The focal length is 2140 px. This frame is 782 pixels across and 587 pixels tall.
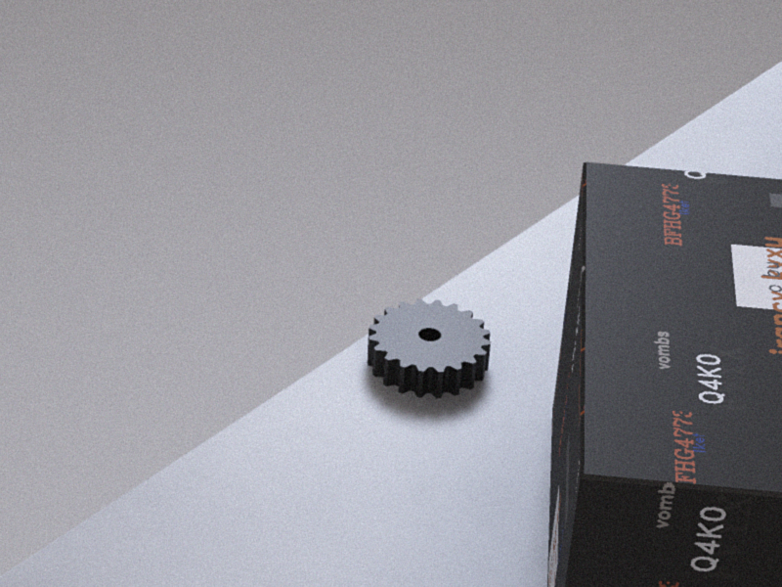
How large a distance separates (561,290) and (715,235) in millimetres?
120

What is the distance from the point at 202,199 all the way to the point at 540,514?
5.539ft

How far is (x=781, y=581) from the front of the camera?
0.44 m

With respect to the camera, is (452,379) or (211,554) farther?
(452,379)

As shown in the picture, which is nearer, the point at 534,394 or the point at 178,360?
the point at 534,394

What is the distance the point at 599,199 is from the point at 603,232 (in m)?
0.01

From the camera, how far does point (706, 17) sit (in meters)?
2.60

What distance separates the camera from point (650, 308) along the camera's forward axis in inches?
18.70

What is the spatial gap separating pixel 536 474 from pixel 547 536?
0.02 metres

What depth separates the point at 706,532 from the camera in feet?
1.42

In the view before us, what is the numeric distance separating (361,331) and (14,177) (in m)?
0.44

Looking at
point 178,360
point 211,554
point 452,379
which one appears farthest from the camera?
point 178,360

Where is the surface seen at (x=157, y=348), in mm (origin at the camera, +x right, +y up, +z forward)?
(-217, -51, 1988)

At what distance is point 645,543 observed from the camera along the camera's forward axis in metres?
0.43

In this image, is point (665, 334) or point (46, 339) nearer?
point (665, 334)

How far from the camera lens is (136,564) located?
1.684 feet

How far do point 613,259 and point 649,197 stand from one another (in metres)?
0.03

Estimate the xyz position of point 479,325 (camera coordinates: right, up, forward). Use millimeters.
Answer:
(24, -9, 586)

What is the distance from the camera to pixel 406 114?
2365 mm

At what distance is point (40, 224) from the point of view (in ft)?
7.04

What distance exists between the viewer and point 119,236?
2137 millimetres

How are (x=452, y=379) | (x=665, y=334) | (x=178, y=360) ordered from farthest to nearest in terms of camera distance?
(x=178, y=360), (x=452, y=379), (x=665, y=334)

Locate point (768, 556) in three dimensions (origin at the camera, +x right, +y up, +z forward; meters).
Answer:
(0.077, -0.053, 0.434)
